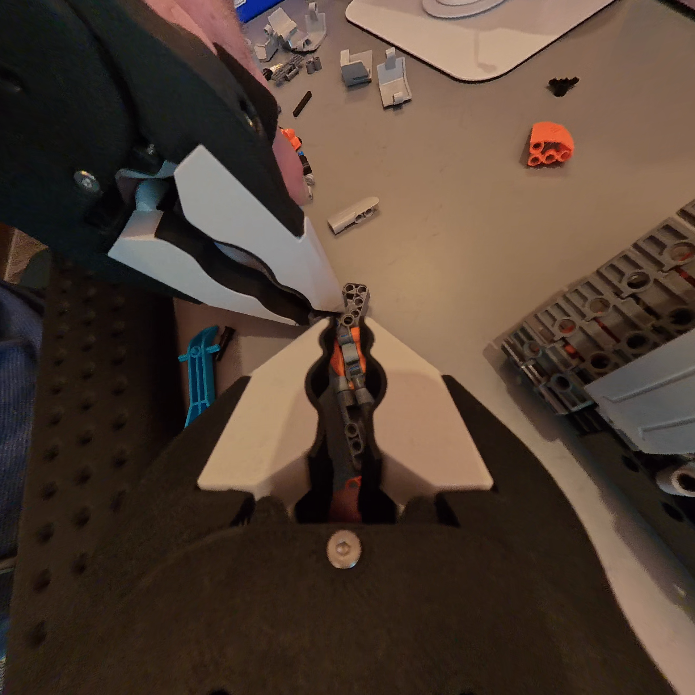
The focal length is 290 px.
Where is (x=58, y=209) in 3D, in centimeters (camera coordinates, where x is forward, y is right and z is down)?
(9.1, -9.1, -4.3)

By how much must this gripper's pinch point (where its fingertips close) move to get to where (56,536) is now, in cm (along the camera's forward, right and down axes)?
(0.1, -15.4, 11.4)

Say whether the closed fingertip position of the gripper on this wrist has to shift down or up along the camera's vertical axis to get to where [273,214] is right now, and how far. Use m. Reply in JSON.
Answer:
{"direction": "up", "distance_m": 0.031}

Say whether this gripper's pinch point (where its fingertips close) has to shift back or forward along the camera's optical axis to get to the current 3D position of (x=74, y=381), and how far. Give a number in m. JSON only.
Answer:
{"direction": "forward", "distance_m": 0.038}

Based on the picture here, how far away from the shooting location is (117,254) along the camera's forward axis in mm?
112

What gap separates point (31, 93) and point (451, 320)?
173mm

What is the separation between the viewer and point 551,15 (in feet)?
0.78

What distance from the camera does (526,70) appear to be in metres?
0.23

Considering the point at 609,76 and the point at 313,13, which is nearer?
the point at 609,76

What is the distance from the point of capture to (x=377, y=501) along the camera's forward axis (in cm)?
14.1

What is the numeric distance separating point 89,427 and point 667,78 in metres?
0.43

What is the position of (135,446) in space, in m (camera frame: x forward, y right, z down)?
(0.163, -0.119, 0.055)

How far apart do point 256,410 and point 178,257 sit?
0.07 m

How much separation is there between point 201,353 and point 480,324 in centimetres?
16.8

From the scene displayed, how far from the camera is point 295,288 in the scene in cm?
13.2

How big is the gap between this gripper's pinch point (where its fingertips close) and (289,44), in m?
0.36

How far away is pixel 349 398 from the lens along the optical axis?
0.15 m

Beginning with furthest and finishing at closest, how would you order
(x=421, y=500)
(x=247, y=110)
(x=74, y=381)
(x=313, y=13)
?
(x=313, y=13) > (x=74, y=381) > (x=247, y=110) > (x=421, y=500)

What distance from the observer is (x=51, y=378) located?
0.643ft

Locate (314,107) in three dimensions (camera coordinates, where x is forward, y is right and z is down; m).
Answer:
(0.275, -0.031, -0.226)

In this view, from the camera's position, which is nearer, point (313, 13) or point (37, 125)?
point (37, 125)

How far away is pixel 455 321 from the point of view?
0.17m

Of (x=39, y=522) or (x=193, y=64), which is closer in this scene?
(x=193, y=64)

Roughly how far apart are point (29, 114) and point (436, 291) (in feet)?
0.56

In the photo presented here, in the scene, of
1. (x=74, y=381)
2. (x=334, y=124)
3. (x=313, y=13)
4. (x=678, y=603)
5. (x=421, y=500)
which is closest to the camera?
(x=421, y=500)

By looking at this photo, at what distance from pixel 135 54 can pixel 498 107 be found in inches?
9.96

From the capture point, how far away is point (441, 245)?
18.9 cm
